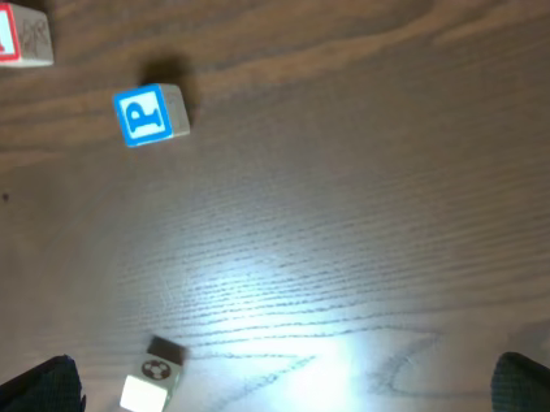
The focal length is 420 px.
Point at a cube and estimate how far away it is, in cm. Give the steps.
Position in the image: (151, 115)
Opposite edges: (120, 121), (184, 105)
Apparent size = sqrt((184 - 120)^2 + (121 - 105)^2) = 66 px
True size: about 3.8 cm
Depth = focal length * true size / apparent size = 420 * 3.8 / 66 = 24.2 cm
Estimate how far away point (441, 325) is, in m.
0.280
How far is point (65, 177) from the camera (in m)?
0.289
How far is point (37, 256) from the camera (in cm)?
31.1
